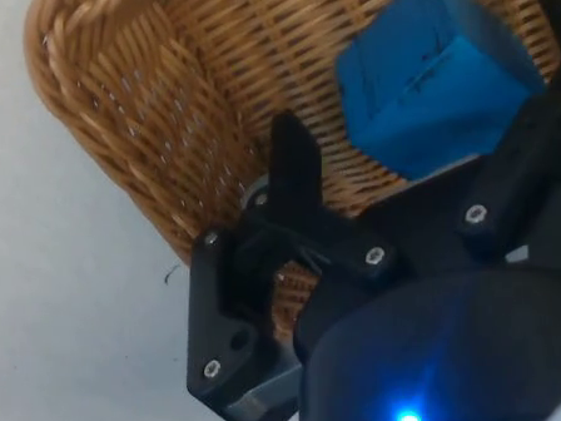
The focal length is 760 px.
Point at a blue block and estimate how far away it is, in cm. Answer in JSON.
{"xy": [436, 87], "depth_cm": 23.2}
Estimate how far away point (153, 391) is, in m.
0.444
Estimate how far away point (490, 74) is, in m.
0.228
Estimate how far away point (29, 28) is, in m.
0.217
